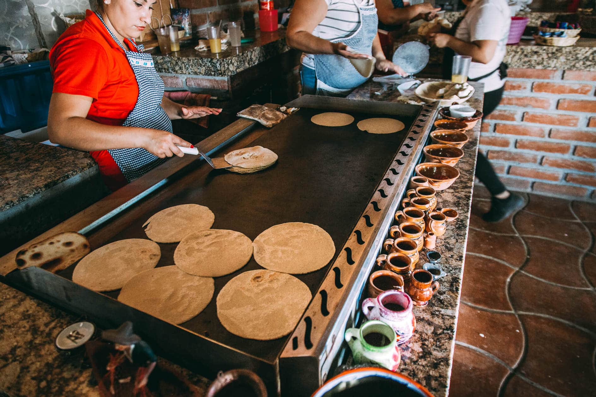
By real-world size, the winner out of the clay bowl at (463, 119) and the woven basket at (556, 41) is the woven basket.
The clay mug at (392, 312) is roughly 0.3 feet across.
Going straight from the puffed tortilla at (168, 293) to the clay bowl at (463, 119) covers 3.5 feet.
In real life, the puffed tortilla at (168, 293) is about 0.6 feet long.
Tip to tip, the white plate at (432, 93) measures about 0.7 feet.
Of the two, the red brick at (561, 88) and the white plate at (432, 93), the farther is the red brick.
